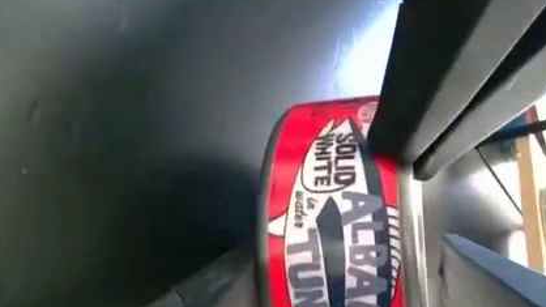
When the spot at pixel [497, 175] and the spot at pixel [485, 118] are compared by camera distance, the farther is the spot at pixel [497, 175].
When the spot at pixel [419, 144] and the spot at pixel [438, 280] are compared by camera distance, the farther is the spot at pixel [438, 280].
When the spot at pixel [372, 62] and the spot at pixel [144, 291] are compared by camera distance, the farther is the spot at pixel [372, 62].
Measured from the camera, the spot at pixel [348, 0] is 22.7cm away.
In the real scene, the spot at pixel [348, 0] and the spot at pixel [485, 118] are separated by 17.3cm, point to point.
